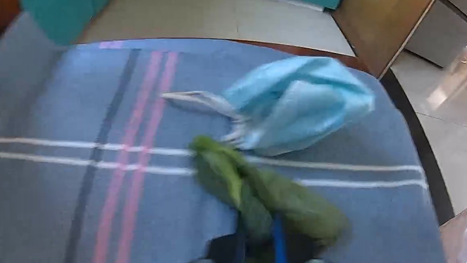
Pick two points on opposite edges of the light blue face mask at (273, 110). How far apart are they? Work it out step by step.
Real size ~ 5.0 cm
Edges: (260, 65), (287, 153)
Size in the image = sqrt((287 - 260)**2 + (153 - 65)**2) = 92 px
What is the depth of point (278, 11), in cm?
115.8
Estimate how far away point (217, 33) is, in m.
0.933
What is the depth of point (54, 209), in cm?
10.7
